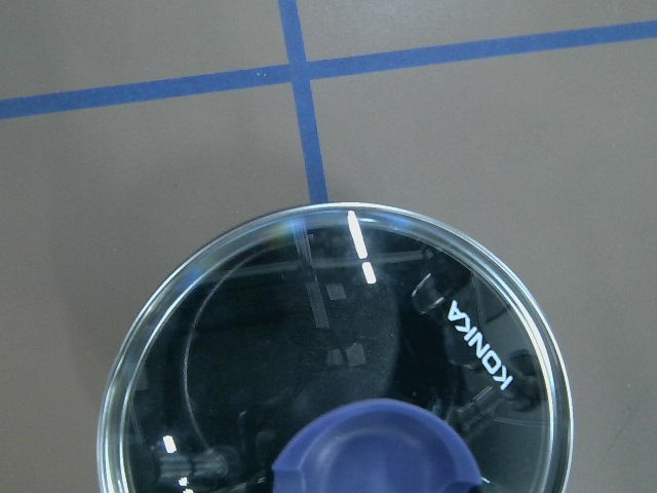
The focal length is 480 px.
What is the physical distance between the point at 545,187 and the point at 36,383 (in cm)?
30.4

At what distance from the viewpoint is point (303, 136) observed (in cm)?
26.5

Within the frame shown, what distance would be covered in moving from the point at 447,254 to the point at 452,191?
62mm

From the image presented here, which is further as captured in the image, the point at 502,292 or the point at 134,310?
the point at 134,310

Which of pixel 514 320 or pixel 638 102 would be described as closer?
pixel 514 320

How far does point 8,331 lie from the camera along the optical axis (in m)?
0.253

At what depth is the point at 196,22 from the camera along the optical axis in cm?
25.9

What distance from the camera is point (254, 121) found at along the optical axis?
0.862ft

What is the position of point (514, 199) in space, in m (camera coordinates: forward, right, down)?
(0.277, 0.108, -0.028)

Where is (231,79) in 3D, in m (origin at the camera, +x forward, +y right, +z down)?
(0.261, -0.053, -0.093)

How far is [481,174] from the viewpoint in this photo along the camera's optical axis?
10.84 inches

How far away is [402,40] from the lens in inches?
10.62

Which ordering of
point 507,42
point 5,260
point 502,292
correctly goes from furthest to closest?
1. point 507,42
2. point 5,260
3. point 502,292

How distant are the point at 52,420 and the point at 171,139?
0.165 meters

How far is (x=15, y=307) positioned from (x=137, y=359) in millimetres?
94

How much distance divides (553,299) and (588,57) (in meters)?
0.144

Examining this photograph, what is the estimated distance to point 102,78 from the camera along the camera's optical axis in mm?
255

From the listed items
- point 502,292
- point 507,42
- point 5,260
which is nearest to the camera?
point 502,292

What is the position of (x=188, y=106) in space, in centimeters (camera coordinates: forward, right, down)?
(25.9, -7.6, -7.7)

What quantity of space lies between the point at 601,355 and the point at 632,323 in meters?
0.028

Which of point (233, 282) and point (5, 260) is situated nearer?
point (233, 282)

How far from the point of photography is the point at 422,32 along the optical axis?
0.888 feet

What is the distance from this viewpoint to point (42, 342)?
0.254m
